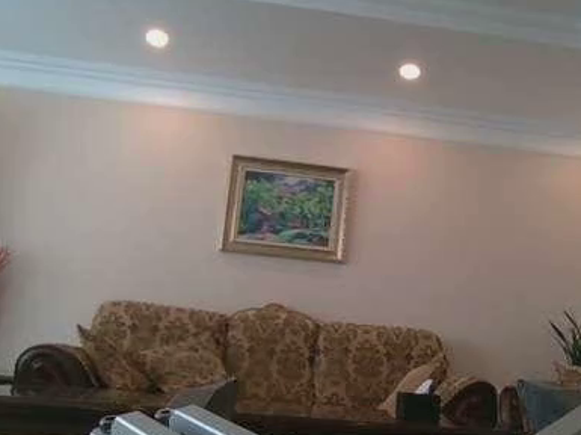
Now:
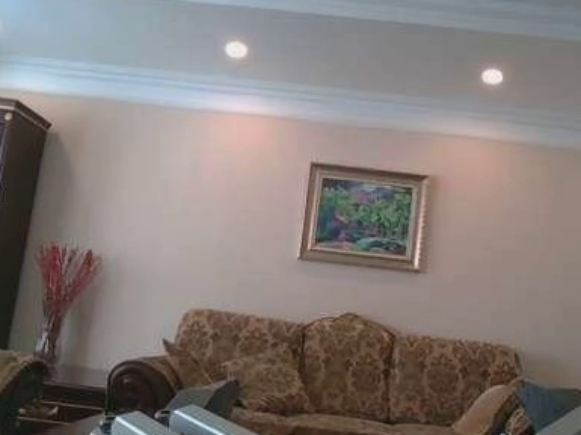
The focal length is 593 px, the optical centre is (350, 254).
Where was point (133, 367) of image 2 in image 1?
[44, 352]
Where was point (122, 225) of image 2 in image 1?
[32, 217]
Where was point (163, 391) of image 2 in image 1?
[77, 376]
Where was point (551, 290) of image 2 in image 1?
[469, 279]
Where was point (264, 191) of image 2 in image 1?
[185, 182]
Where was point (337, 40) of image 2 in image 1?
[259, 28]
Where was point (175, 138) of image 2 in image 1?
[91, 128]
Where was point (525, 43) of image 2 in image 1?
[440, 35]
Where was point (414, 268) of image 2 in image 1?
[337, 259]
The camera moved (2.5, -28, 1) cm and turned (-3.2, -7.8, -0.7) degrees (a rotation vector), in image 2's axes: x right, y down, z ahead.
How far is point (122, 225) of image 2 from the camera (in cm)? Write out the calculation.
Same point in image 1: (32, 217)
Lens distortion: small
Corrected for the turn = (32, 217) rotated by (3.2, 7.8, 0.7) degrees = (129, 184)
Shift in y = 184 - 225 = -41 px
Pixels from centre = 184 - 254 = -70 px
Depth = (focal length * move down - pixels from centre * move ahead) / shift = (593 * (-28) - (-70) * 1) / (-41) = (-16604 - (-70)) / (-41) = -16534 / (-41) = 403.3 cm
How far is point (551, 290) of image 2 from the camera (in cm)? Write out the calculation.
Same point in image 1: (469, 279)
Lens distortion: small
Corrected for the turn = (469, 279) rotated by (3.2, 7.8, 0.7) degrees = (556, 248)
Shift in y = 248 - 290 = -42 px
Pixels from centre = 248 - 254 = -6 px
Depth = (focal length * move down - pixels from centre * move ahead) / shift = (593 * (-28) - (-6) * 1) / (-42) = (-16604 - (-6)) / (-42) = -16598 / (-42) = 395.2 cm
